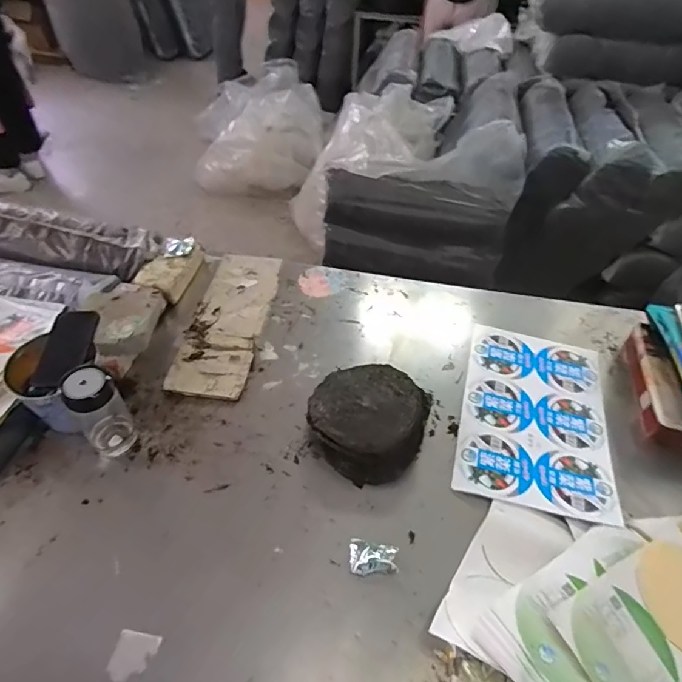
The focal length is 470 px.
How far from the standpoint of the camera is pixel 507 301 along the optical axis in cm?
120.4

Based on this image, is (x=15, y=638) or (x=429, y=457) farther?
(x=429, y=457)

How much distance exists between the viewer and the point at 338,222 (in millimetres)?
1795

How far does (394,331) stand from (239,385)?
0.370 metres

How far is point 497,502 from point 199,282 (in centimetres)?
82.8

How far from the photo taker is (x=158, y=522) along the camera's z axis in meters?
0.790

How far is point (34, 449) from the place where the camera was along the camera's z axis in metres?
0.870

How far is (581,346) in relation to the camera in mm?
1078

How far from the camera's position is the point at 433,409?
948 millimetres

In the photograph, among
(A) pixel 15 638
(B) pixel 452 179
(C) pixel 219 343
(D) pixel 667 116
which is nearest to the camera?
(A) pixel 15 638

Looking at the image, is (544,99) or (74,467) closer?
(74,467)

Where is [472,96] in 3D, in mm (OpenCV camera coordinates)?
(608, -1131, 2179)

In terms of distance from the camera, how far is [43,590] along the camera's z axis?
706mm

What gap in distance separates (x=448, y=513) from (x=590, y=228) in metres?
1.557

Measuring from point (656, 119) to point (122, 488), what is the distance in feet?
7.676

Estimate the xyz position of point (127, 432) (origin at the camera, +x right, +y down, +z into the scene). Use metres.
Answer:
(-0.392, 0.168, 0.861)

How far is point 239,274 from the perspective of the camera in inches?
45.90

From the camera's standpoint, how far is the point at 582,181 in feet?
5.748

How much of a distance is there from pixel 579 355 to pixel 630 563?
0.473m

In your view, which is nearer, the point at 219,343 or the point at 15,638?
the point at 15,638

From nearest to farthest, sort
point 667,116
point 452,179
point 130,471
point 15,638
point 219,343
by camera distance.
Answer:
point 15,638 < point 130,471 < point 219,343 < point 452,179 < point 667,116

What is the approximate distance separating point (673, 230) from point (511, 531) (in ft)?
5.492

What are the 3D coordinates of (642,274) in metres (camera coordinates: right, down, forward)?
(1.282, -0.283, 2.002)
